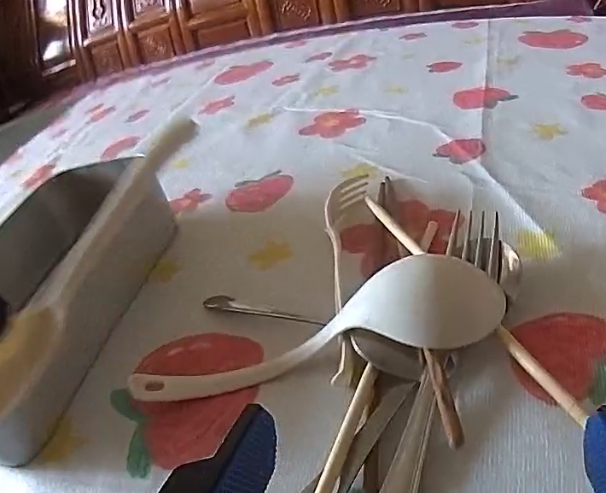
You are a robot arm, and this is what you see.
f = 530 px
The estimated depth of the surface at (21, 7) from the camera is 1682 mm.
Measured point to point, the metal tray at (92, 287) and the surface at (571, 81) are 405 mm apart.
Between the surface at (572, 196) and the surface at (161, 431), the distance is 250 mm.
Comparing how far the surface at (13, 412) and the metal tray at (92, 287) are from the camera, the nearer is the surface at (13, 412).
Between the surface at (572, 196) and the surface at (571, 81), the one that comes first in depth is the surface at (572, 196).
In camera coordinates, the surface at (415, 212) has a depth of 299 mm.
